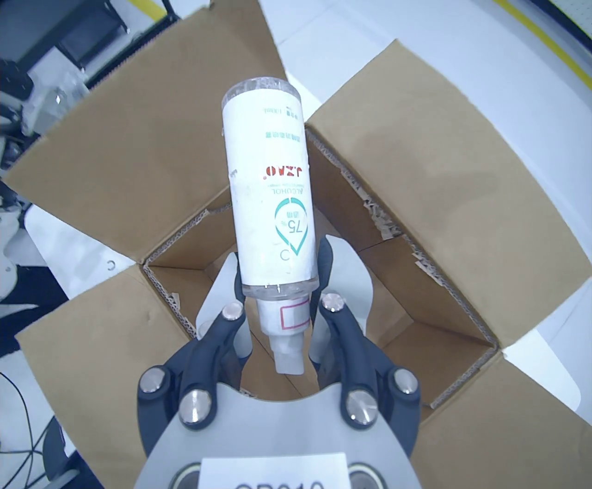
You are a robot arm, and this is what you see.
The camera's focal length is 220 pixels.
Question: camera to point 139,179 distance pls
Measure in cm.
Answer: Roughly 19.6cm.

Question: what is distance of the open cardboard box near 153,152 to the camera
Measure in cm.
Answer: About 18.8cm from the camera.

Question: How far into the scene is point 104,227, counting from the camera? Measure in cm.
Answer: 20.3cm from the camera.

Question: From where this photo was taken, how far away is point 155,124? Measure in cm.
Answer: Depth: 17.5cm.

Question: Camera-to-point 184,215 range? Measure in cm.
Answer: Around 24.2cm.

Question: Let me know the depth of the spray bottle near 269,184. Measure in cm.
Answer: 9.8cm.

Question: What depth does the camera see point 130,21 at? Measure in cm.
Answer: 118.7cm.

